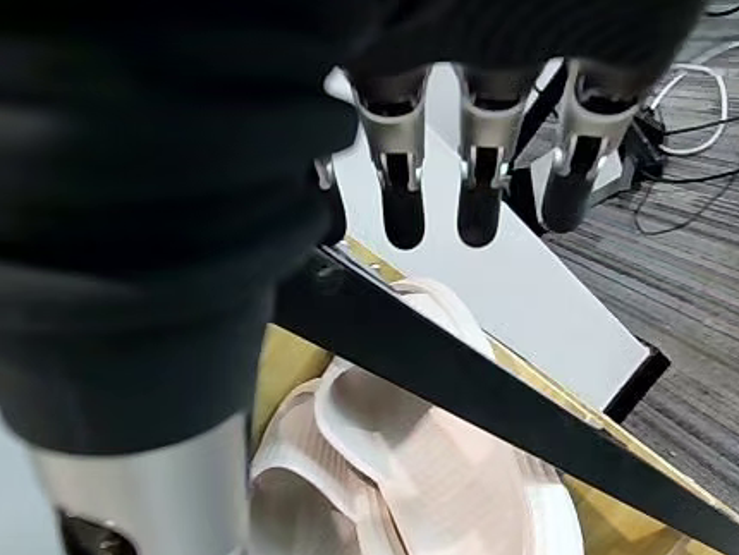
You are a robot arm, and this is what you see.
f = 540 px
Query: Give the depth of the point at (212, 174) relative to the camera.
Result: The distance from the camera to the point at (212, 174) is 0.057 m.
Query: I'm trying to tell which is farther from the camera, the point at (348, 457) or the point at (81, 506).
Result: In terms of distance to the camera, between the point at (348, 457) and the point at (81, 506) the larger belongs to the point at (348, 457).
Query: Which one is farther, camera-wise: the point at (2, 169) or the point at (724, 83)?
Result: Of the point at (2, 169) and the point at (724, 83), the more distant from the viewpoint is the point at (724, 83).
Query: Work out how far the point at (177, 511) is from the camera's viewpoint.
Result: Relative to the camera, the point at (177, 511) sits at a depth of 0.066 m.
